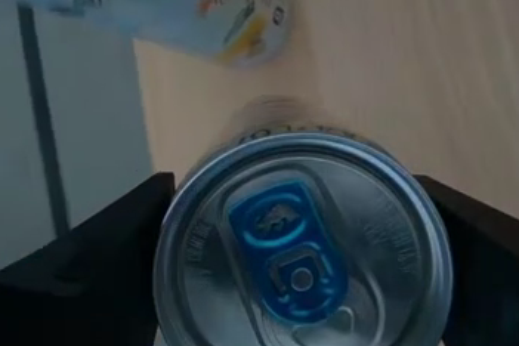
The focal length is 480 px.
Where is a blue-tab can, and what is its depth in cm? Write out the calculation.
Pixel: (303, 268)
Opposite edges: (161, 238), (445, 238)
Span in pixels = 445 - 161 = 284 px
Real span ≈ 4.8 cm
Distance = focal length · real span / span in pixels = 480 · 4.8 / 284 = 8.1 cm
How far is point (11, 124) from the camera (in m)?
1.68
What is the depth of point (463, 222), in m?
0.08
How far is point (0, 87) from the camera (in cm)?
170.9
